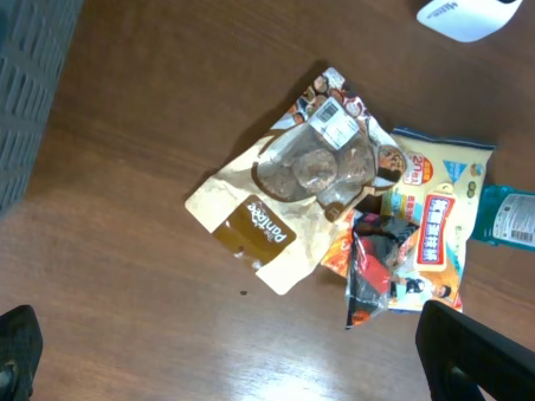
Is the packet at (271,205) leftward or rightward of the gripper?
right
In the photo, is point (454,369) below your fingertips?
yes
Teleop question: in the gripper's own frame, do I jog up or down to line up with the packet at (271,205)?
down
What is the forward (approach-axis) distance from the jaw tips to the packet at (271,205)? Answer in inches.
12
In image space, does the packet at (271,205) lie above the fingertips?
yes
